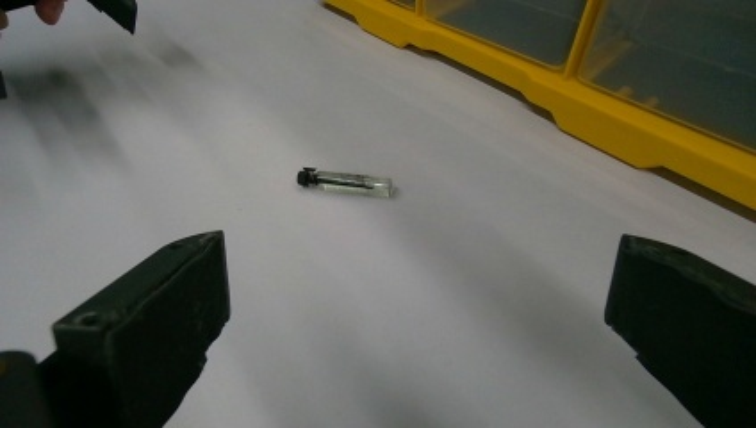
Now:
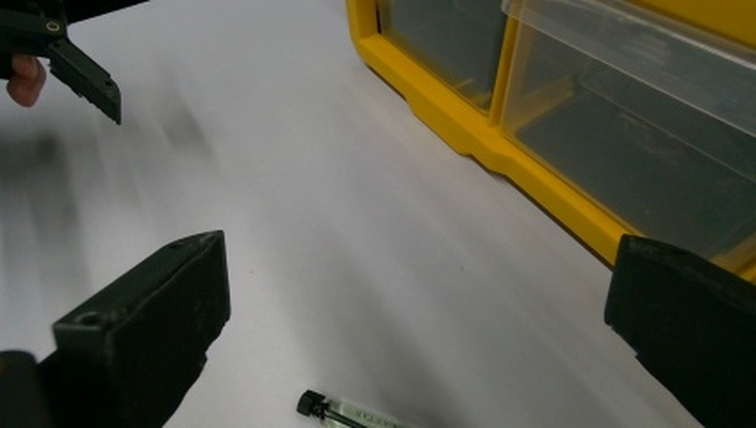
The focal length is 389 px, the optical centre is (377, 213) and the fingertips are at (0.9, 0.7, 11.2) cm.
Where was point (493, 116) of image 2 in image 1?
[418, 9]
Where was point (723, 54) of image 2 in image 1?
out of view
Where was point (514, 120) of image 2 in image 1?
[434, 9]
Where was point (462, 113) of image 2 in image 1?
[396, 11]
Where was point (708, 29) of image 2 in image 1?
out of view
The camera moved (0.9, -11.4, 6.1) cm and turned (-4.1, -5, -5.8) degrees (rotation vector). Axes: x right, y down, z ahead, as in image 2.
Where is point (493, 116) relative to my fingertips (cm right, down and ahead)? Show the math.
Same point in image 1: (418, 9)
Lens distortion: small
Without the rotation = (418, 9) rotated by (4.1, 5, 5.8) degrees = (478, -24)
Disparity in y = -24 - 116 = -140 px
Pixels from centre = -24 - 213 = -237 px
Depth = (focal length × move down - pixels from centre × move ahead) / disparity = (389 × (-11.4) - (-237) × 6.1) / (-140) = (-4434.6 - (-1445.7)) / (-140) = -2988.9 / (-140) = 21.3 cm
Right of the camera = (x - centre x) × depth / focal length = (493 - 377) × 21.3 / 389 = 6.4 cm
Down from the camera = (y - centre y) × depth / focal length = (116 - 213) × 21.3 / 389 = -5.3 cm
Offset = (right, down, depth) - fingertips = (6.4, -5.3, 21.3) - (0.9, 0.7, 11.2) = (5.5, -6.0, 10.1) cm
Would closing now pinch that exact spot? no
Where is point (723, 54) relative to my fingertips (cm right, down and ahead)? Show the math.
Same point in image 1: out of view, so can't triangulate
Depth by eye ≈ 10.2 cm
Right of the camera = (x - centre x) × depth / focal length = (723 - 377) × 10.2 / 389 = 9.1 cm
Down from the camera = (y - centre y) × depth / focal length = (54 - 213) × 10.2 / 389 = -4.2 cm
Offset = (right, down, depth) - fingertips = (9.1, -4.2, 10.2) - (0.9, 0.7, 11.2) = (8.2, -4.9, -1.0) cm
Would closing now pinch that exact spot? no
